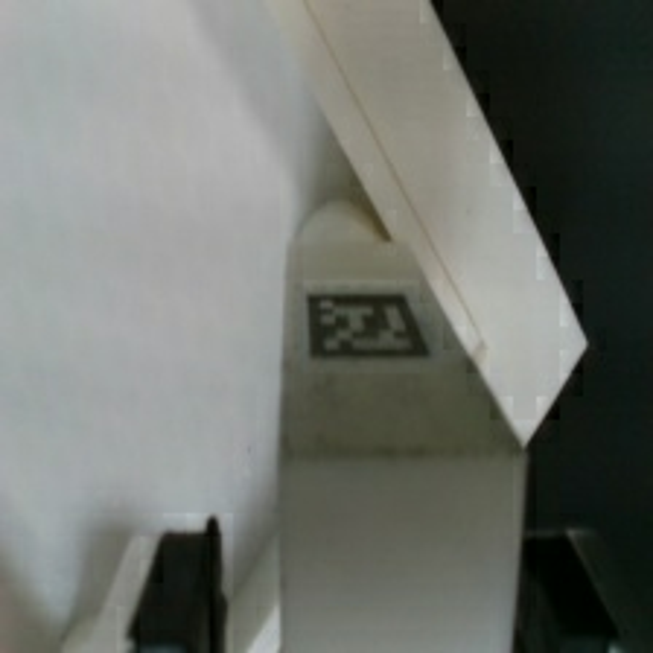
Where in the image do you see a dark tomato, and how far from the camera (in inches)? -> Not visible
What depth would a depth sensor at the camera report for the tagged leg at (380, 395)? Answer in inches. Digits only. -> 2.5
